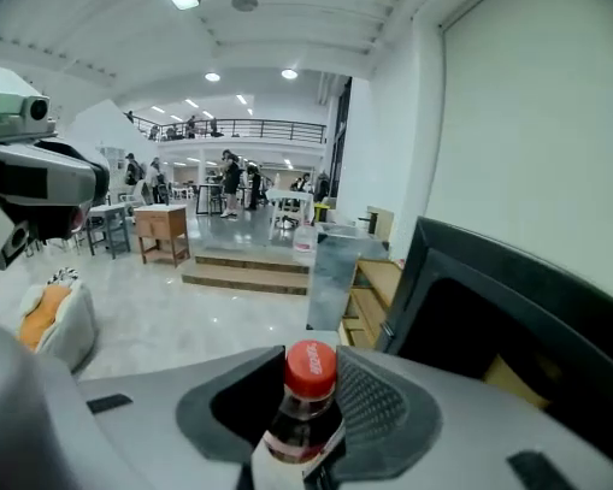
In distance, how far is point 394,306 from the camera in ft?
0.519

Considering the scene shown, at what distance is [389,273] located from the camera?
3.386ft

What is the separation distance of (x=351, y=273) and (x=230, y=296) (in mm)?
1286

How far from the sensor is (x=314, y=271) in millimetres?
1285

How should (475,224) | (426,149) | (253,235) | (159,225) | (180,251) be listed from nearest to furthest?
(475,224), (426,149), (159,225), (180,251), (253,235)

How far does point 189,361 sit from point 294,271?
1525 mm

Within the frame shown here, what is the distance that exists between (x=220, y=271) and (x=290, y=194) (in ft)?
4.649

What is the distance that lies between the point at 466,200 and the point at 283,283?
178.7 cm

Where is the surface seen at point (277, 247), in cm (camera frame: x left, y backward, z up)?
(44.0, -274.7, -3.5)

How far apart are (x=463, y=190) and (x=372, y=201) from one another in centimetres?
94.3

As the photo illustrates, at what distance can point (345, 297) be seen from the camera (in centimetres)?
134.0

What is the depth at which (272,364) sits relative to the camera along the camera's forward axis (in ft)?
0.292

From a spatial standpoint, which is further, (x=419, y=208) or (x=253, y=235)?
(x=253, y=235)

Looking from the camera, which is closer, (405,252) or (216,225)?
(405,252)

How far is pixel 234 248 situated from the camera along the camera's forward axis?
258.2 centimetres

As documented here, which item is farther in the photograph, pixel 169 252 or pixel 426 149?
pixel 169 252

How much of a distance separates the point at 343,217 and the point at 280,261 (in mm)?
1276

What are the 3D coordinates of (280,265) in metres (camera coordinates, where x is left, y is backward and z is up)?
(0.333, -2.254, -0.255)

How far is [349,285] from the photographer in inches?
51.44

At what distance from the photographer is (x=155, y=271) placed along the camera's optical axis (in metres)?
2.086

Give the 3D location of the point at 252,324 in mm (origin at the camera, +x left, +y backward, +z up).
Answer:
(468, -1441, -677)

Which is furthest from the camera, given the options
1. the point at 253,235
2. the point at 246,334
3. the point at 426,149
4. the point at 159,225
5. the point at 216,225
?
the point at 216,225

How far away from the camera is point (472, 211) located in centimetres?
74.9
